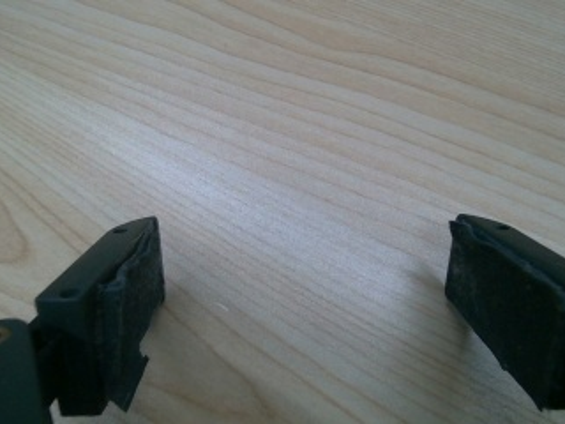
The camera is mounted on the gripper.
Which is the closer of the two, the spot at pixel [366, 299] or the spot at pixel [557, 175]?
the spot at pixel [366, 299]

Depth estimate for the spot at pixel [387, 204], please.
121 mm

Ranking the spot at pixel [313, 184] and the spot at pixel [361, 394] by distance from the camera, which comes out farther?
the spot at pixel [313, 184]

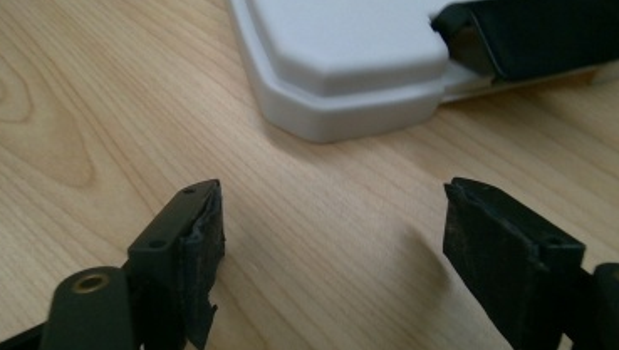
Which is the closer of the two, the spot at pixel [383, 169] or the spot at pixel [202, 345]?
the spot at pixel [202, 345]

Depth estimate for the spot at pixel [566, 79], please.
151 mm

